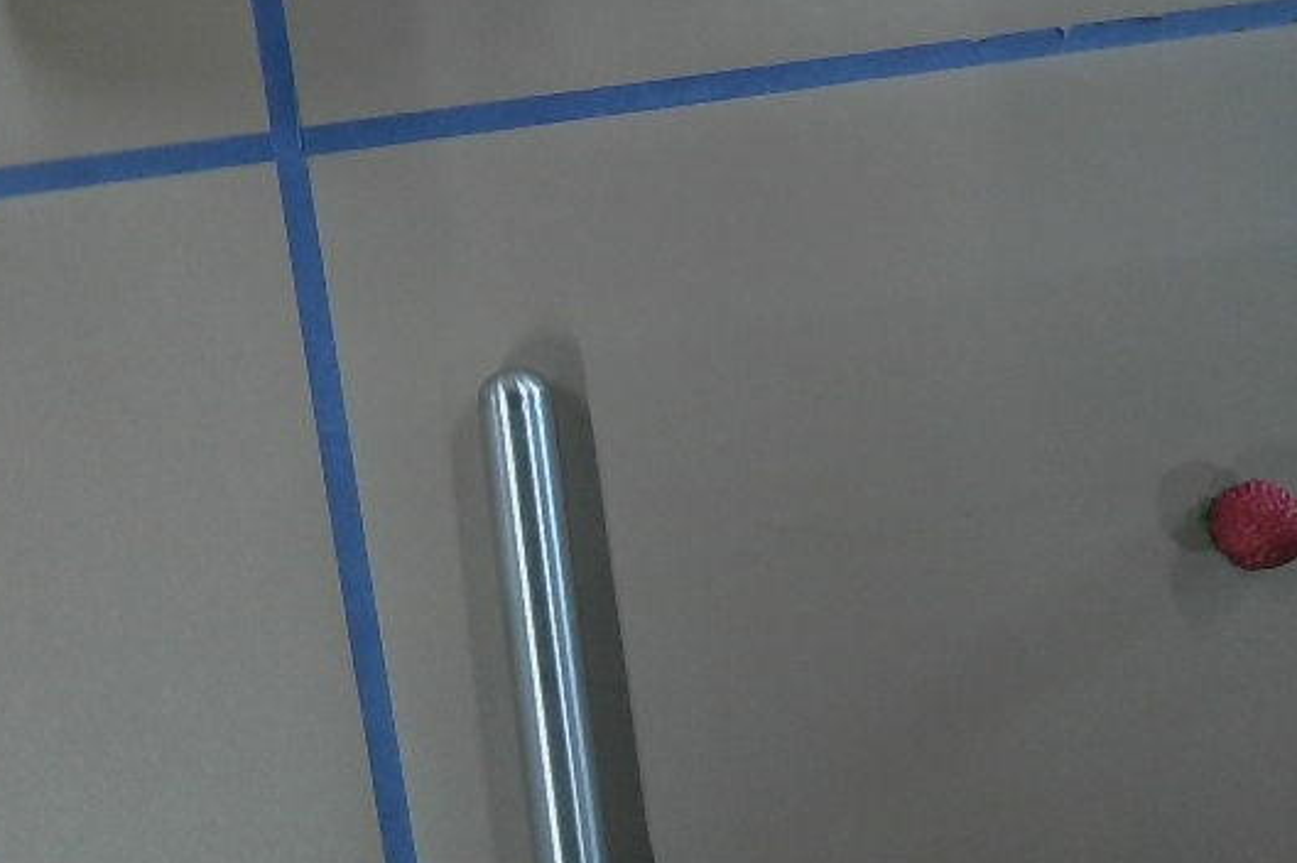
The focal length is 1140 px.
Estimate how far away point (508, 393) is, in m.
0.364
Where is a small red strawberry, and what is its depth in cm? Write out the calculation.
Location: (1258, 523)
Opposite edges: (1228, 557), (1291, 494)
Apparent span = sqrt((1291 - 1228)**2 + (557 - 494)**2) = 89 px
Physical span ~ 2.9 cm
Depth = focal length * physical span / apparent span = 1140 * 2.9 / 89 = 37.1 cm
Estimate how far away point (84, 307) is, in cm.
36.5
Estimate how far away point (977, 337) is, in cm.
39.5
